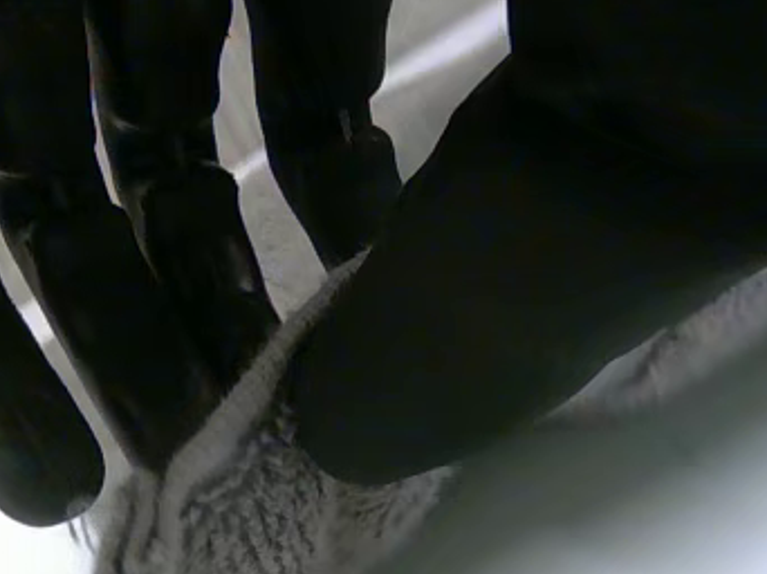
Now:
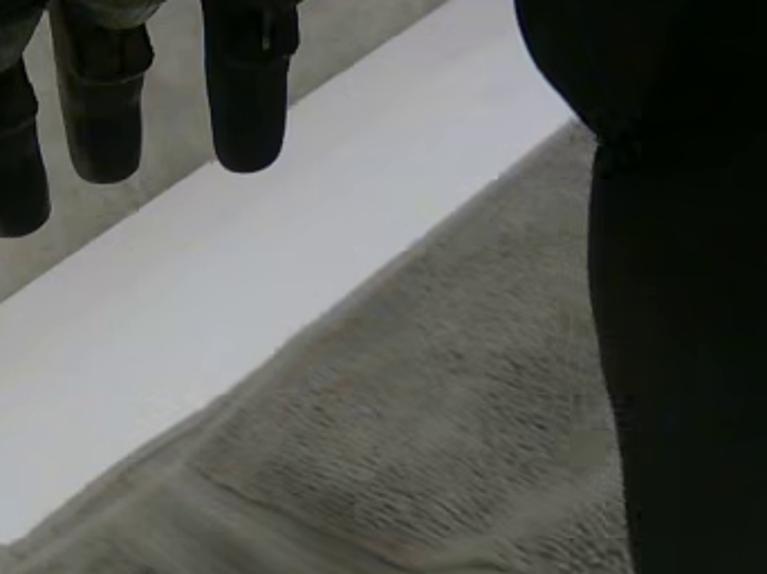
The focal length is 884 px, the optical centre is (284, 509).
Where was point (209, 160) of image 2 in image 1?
hidden
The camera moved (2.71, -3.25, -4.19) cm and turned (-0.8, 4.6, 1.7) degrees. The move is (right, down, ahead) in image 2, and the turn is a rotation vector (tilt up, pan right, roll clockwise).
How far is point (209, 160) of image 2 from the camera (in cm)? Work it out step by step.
In image 1: hidden, so can't triangulate
Depth by eye ≈ 69.0 cm
